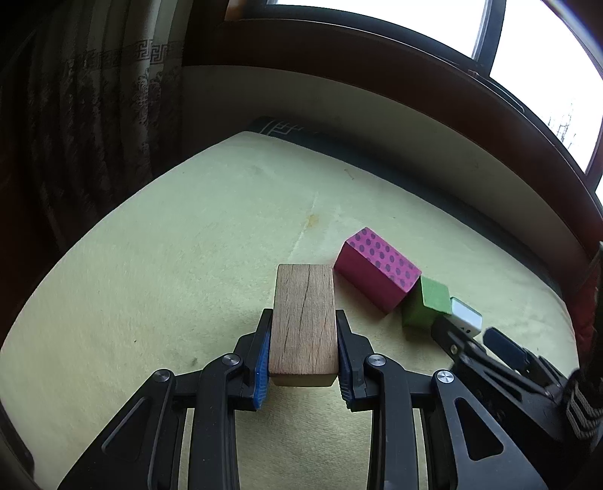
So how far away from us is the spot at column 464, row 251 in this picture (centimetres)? Close to 24.2 centimetres.
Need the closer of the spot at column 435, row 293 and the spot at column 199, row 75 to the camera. The spot at column 435, row 293 is nearer.
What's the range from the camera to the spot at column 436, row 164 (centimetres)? About 34.3 centimetres.
